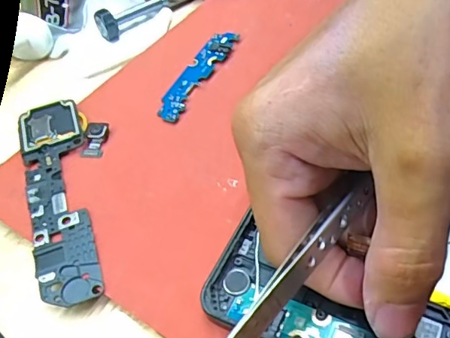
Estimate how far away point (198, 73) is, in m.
0.248
